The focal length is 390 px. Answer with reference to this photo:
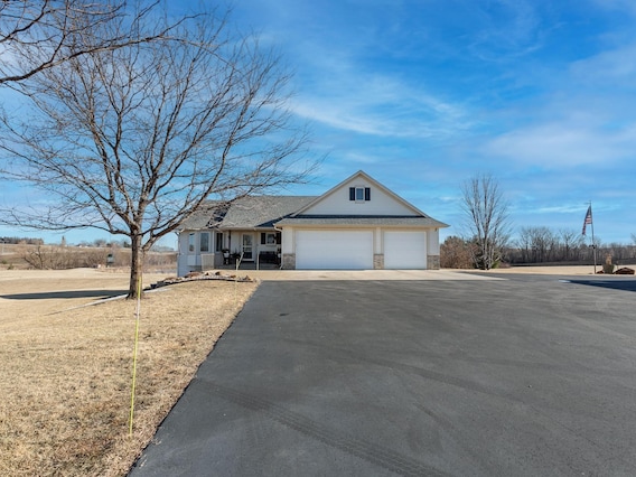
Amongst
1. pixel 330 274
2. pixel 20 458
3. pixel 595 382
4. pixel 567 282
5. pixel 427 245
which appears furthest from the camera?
pixel 427 245

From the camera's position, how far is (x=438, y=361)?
5.28m

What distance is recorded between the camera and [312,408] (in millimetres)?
3749

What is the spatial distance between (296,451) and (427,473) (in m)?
0.96

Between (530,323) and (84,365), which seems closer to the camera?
(84,365)

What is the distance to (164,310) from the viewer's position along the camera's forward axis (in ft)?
29.5

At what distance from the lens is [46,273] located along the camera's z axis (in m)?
37.0

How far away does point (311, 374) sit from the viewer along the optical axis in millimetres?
4741

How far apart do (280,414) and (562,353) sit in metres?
4.49

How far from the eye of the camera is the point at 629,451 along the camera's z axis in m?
2.95

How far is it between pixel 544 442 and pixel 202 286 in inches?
494

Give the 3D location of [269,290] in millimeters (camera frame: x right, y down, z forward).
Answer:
(-1674, 1793, 13252)

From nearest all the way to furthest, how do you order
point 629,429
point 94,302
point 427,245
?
point 629,429
point 94,302
point 427,245

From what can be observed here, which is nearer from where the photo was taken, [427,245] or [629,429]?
[629,429]

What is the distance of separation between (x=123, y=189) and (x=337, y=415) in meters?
8.63

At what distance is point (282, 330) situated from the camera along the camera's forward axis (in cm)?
714

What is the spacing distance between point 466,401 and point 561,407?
890mm

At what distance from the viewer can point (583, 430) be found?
10.9ft

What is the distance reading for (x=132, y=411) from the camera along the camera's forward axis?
3.42 meters

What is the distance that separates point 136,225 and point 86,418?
25.7 ft

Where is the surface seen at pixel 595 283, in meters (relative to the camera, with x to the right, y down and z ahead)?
(11.67, 1.92, 16.32)

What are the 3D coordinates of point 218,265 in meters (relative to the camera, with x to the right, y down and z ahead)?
(-6.61, 1.84, 25.74)

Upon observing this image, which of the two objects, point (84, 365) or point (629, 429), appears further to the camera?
point (84, 365)
